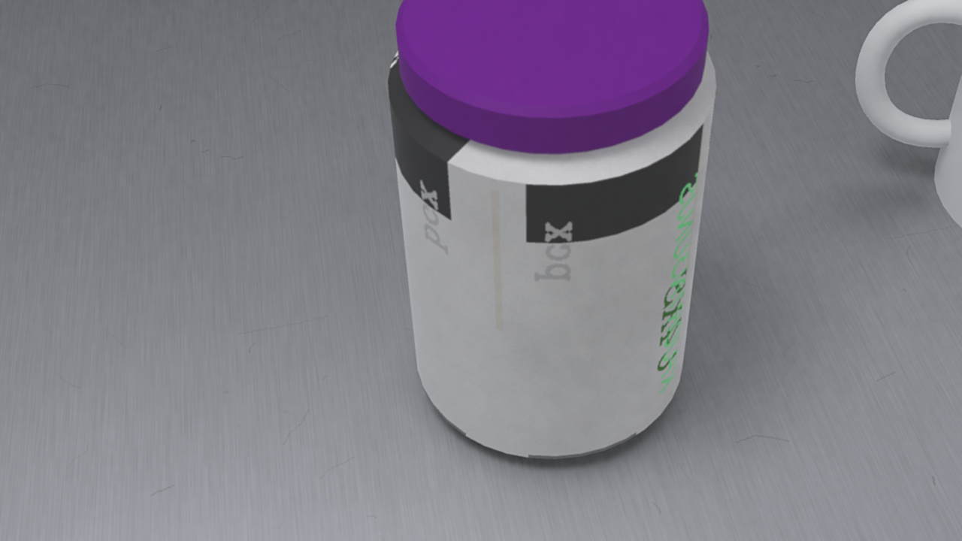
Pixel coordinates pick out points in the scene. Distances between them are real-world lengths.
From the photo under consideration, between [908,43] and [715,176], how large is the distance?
12.2cm

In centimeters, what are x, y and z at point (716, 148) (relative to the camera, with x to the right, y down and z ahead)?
(9.1, -4.7, 50.4)

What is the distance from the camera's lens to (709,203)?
48.3 cm

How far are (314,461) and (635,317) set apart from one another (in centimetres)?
11.5

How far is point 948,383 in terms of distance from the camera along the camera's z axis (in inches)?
16.53

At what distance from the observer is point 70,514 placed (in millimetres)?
396

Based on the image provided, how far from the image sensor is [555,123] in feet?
1.008

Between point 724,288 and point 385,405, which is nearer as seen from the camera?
point 385,405

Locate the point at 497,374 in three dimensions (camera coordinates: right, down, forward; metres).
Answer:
(0.005, 0.030, 0.373)

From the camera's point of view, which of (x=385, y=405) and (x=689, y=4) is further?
(x=385, y=405)

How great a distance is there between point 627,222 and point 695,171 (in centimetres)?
2.6

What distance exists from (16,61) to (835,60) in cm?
34.7

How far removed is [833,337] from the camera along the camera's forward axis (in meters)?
0.435

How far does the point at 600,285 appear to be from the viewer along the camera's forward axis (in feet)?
1.129

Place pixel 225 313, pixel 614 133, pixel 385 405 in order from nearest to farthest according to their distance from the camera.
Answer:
pixel 614 133 → pixel 385 405 → pixel 225 313

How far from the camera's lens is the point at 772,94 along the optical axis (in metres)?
0.527

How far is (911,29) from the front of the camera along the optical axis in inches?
17.31
